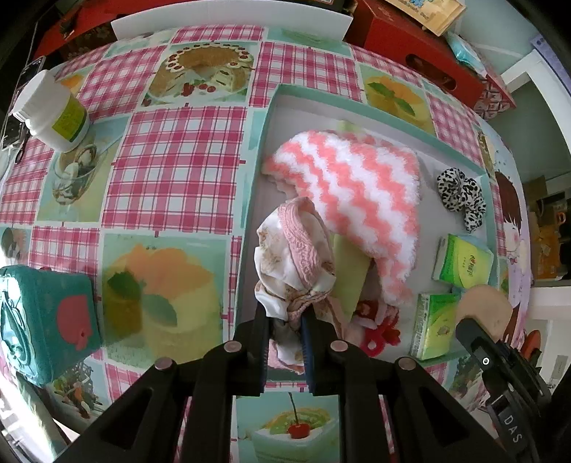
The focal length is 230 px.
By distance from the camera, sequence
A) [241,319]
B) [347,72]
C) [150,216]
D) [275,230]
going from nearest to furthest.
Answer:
[275,230], [241,319], [150,216], [347,72]

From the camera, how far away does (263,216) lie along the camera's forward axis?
16.7 centimetres

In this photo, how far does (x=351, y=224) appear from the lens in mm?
118

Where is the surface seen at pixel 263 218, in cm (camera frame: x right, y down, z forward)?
(-1.6, -1.0, 16.7)

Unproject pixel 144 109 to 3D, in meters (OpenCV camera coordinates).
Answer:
(-0.142, -0.128, 0.171)

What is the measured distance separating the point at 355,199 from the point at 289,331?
0.076 meters

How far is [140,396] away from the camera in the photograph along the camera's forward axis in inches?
1.74

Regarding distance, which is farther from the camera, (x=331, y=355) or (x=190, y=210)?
(x=190, y=210)

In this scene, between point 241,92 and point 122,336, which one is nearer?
point 122,336

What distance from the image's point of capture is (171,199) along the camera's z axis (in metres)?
0.163

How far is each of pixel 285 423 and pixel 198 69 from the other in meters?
0.366

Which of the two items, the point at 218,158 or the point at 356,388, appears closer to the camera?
the point at 356,388

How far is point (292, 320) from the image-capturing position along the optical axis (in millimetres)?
98

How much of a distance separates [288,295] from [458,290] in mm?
204

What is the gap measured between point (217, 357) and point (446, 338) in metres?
0.212

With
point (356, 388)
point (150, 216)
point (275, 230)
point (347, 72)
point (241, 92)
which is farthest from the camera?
point (347, 72)

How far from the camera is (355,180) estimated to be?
0.115 metres

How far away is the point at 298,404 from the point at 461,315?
0.498 ft

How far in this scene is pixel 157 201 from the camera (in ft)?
0.527

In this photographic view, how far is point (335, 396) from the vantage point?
0.511ft

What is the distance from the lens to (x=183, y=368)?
0.064m

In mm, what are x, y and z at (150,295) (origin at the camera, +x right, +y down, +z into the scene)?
(-106, 49, 147)

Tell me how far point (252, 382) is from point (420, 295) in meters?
0.184
